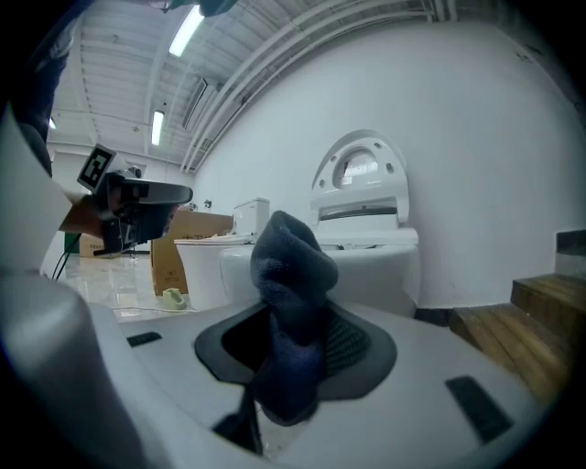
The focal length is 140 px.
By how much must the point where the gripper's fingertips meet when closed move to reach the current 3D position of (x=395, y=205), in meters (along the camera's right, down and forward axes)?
(0.338, -0.141, 0.298)

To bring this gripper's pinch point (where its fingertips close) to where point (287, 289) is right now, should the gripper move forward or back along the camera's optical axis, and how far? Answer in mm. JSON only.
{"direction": "back", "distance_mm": 25}

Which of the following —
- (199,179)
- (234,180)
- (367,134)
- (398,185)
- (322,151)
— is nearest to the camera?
(398,185)

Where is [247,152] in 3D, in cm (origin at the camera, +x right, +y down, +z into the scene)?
(-58.1, -94.7, 147.1)

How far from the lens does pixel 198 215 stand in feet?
3.153

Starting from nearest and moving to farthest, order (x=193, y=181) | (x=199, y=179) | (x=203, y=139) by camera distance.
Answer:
(x=203, y=139), (x=199, y=179), (x=193, y=181)

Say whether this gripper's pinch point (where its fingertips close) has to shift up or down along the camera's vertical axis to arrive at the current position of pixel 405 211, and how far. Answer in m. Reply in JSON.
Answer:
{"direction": "up", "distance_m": 0.120}

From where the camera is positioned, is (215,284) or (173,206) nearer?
(173,206)

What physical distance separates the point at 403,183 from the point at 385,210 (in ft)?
0.356

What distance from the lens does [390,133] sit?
56.6 centimetres

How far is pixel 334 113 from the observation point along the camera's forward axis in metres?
0.782

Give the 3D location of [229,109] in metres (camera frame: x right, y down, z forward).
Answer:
(-1.095, -2.001, 1.691)

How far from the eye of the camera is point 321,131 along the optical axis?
84.5 centimetres

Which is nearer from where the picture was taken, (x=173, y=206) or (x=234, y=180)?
(x=173, y=206)

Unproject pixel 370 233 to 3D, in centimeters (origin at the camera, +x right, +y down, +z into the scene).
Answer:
(23.5, 0.4, 41.0)

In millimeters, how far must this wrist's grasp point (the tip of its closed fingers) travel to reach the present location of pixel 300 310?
26

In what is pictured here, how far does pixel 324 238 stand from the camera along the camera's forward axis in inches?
19.71

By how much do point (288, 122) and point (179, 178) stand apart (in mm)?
3851

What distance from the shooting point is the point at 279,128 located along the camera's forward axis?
1.141 m

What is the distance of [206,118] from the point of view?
1.736 meters

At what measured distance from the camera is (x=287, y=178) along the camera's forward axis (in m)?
1.022

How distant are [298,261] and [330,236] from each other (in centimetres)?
43.0

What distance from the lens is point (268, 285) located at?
0.082 m

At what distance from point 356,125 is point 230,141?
2065 millimetres

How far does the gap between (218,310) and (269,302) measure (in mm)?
33

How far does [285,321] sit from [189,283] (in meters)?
0.866
